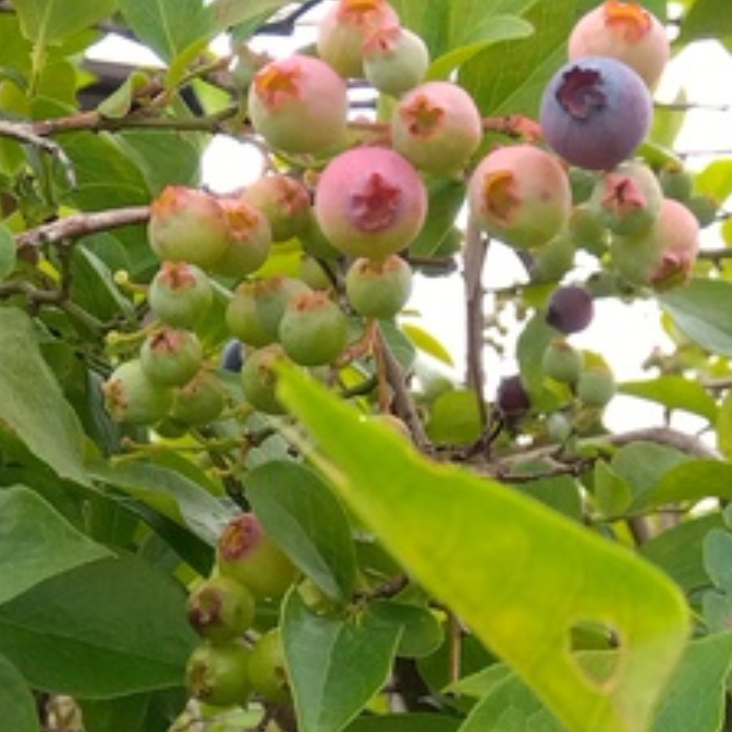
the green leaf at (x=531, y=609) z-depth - 22.9 centimetres
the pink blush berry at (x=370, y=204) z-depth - 34.0 centimetres
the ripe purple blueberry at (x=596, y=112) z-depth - 34.8 centimetres
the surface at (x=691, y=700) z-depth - 30.4 centimetres
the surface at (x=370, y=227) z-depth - 34.2 centimetres
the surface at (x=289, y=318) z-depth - 36.8 centimetres
